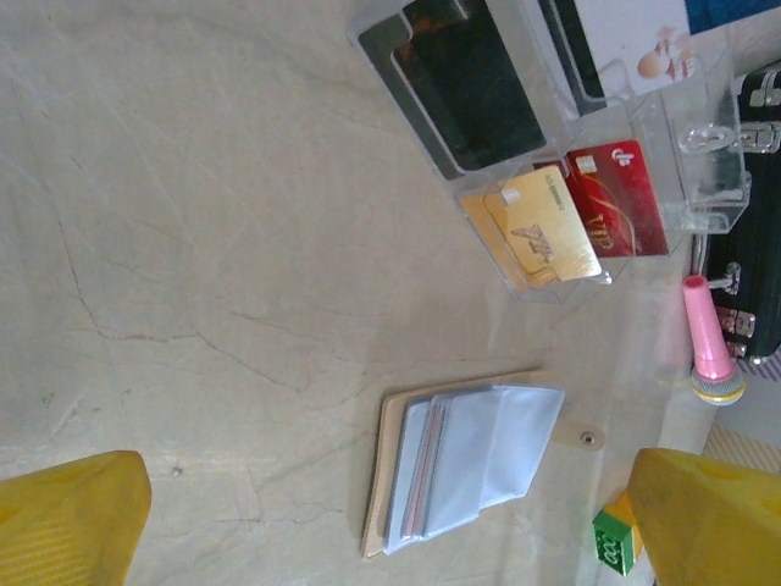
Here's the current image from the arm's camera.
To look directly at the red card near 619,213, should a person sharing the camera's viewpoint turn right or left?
right

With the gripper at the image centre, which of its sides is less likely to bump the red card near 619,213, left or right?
left

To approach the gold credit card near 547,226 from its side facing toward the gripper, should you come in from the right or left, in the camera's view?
left

